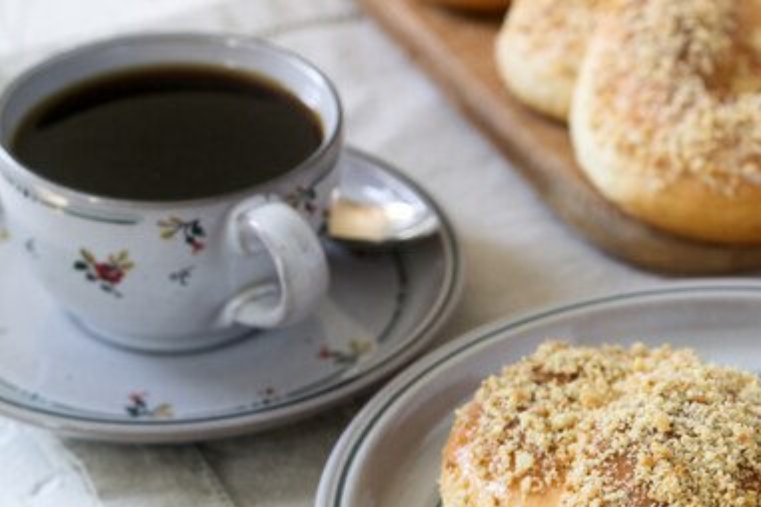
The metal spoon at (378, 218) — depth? approximately 66 cm
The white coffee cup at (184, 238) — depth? approximately 58 cm
